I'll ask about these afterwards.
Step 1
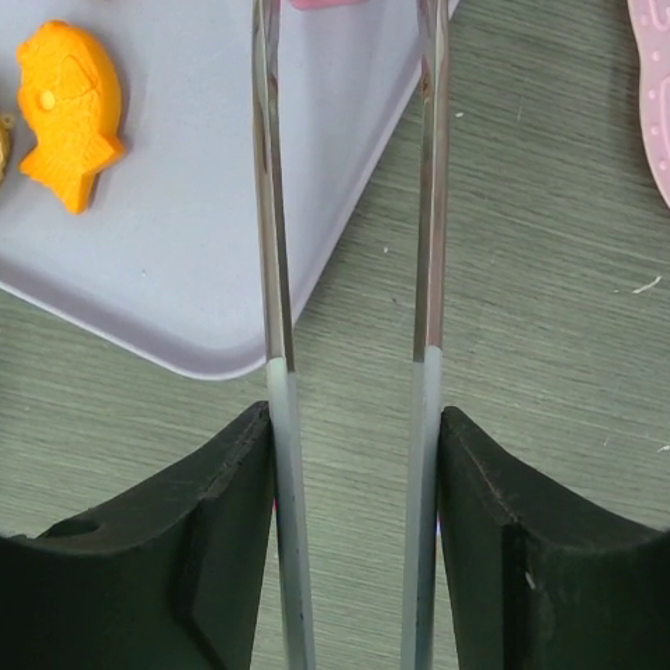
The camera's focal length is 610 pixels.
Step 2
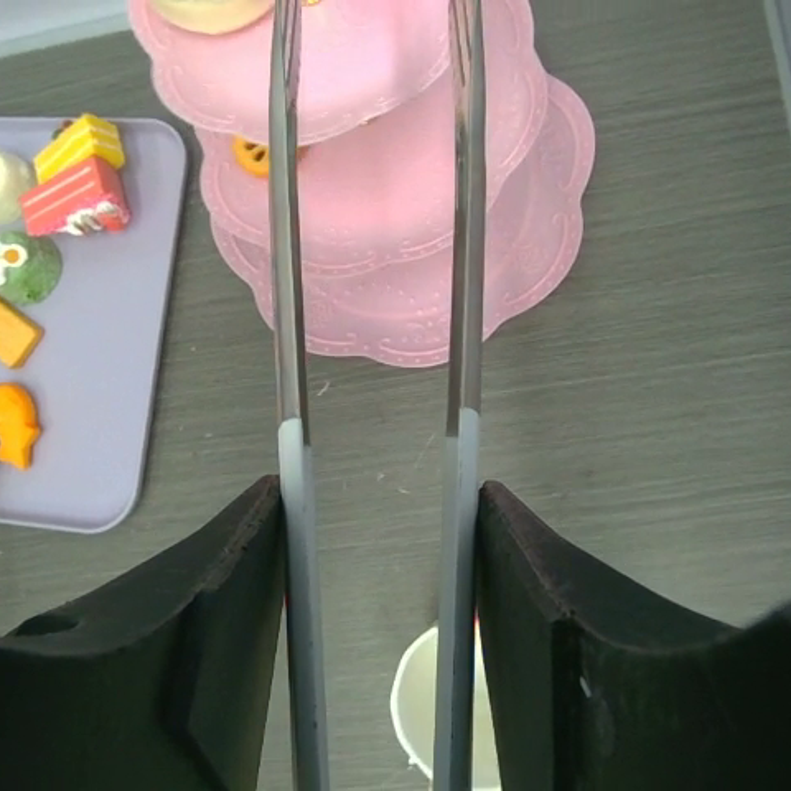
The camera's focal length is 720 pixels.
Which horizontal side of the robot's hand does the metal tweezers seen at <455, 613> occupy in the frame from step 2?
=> Right
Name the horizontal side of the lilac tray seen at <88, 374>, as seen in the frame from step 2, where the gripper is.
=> Right
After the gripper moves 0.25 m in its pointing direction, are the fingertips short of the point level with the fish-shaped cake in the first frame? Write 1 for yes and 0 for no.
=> 0
